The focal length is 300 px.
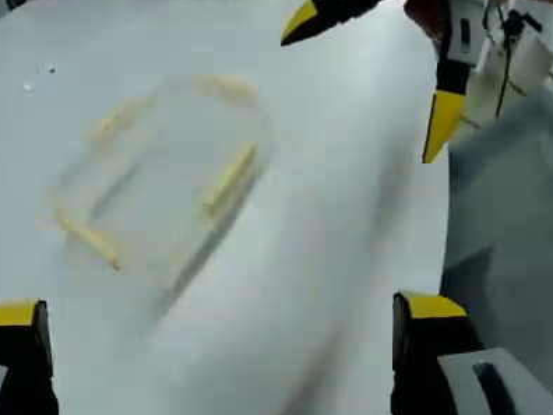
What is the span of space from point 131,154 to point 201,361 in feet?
0.694

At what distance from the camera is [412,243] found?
0.275 metres

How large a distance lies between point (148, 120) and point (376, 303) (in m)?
0.301

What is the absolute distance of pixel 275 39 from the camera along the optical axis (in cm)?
44.7

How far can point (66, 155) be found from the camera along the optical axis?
260mm

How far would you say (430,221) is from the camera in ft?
0.962

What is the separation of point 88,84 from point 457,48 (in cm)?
42.8

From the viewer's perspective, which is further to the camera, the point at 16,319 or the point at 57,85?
the point at 57,85

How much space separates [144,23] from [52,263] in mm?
471

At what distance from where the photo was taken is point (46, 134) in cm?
26.9

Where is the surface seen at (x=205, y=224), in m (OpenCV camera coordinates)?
(-0.060, 0.015, 0.250)

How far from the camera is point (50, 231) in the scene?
215mm

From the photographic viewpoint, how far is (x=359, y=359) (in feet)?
0.691

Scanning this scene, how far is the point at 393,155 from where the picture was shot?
13.22 inches

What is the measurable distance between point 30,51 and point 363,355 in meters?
0.695

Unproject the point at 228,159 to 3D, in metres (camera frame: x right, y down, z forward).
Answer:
(-0.048, -0.047, 0.292)

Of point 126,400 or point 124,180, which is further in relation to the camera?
point 124,180

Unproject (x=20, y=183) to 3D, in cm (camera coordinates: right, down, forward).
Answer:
(-27.1, -1.5, 23.0)

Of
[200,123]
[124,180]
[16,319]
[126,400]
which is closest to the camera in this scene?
[16,319]

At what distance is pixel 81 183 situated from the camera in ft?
0.809

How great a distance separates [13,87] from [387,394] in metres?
0.622

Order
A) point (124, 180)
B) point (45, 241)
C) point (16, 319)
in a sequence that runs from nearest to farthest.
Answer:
point (16, 319) < point (45, 241) < point (124, 180)

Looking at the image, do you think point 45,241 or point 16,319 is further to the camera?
point 45,241
